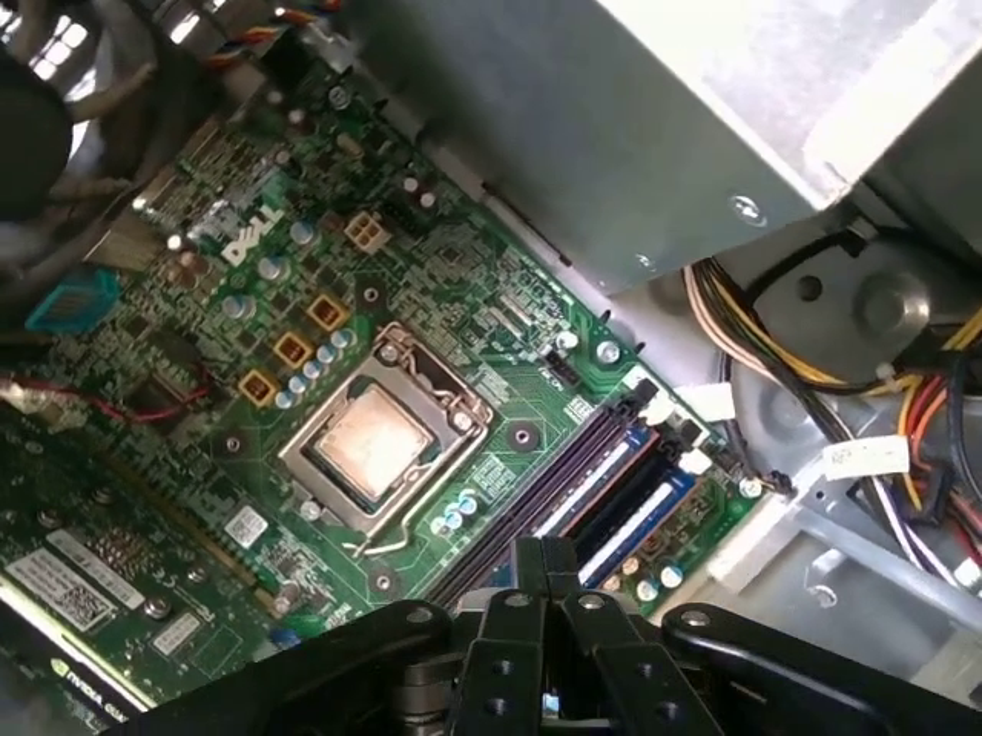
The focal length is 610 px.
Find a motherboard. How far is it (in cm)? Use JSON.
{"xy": [342, 391], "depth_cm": 21.7}
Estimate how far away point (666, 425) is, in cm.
20.9
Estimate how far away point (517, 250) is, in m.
0.22
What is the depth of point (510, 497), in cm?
22.2
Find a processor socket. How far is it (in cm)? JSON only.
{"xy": [376, 451], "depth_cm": 21.6}
